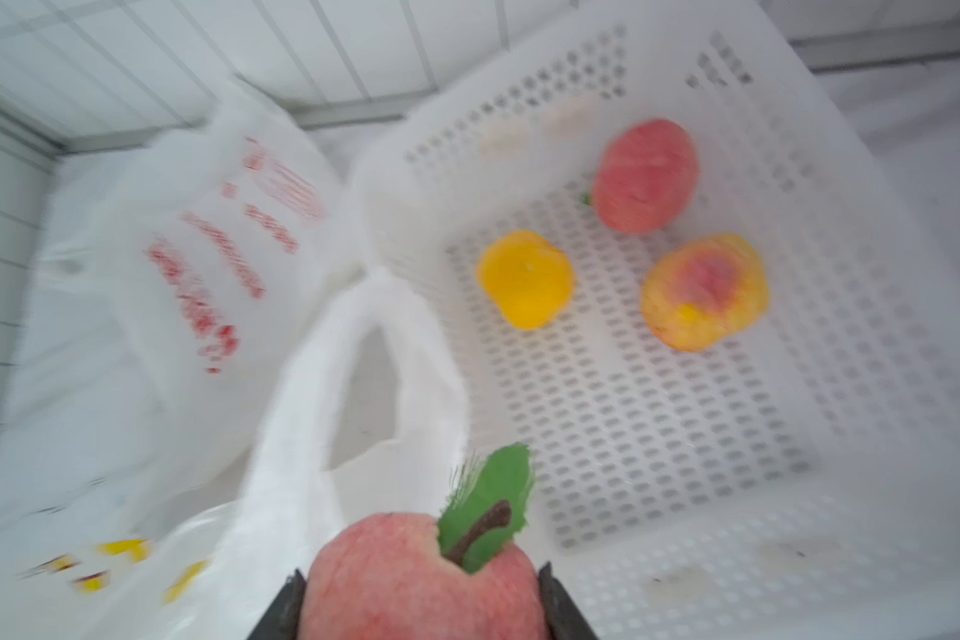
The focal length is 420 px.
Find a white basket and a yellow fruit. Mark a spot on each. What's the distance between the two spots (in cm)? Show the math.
White basket: pixel (785, 499), depth ≈ 27.5 cm
Yellow fruit: pixel (527, 275), depth ≈ 29.9 cm
Offset across the image ≈ 21.7 cm
Depth offset = 29.9 - 27.5 = 2.4 cm
Total distance = sqrt(offset across the image^2 + depth offset^2) = sqrt(21.7^2 + 2.4^2) = 21.8 cm
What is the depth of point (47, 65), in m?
0.47
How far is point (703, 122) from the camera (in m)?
0.29
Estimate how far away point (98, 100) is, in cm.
52.0
